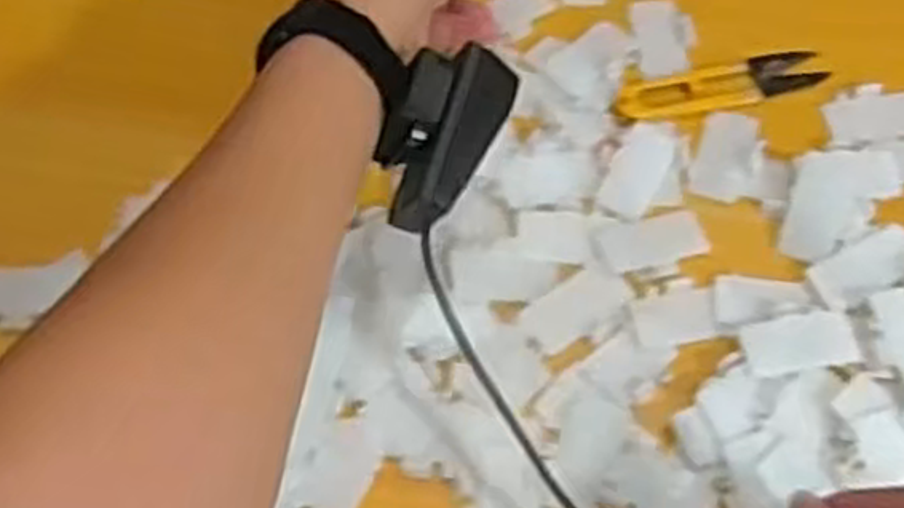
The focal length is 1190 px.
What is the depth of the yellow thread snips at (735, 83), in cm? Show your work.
Opposite edges: (613, 112), (824, 66)
Real span ≈ 10.3 cm
Span in pixels = sqrt((824 - 613)^2 + (112 - 66)^2) = 216 px
Distance = focal length * real span / span in pixels = 1190 * 10.3 / 216 = 56.7 cm
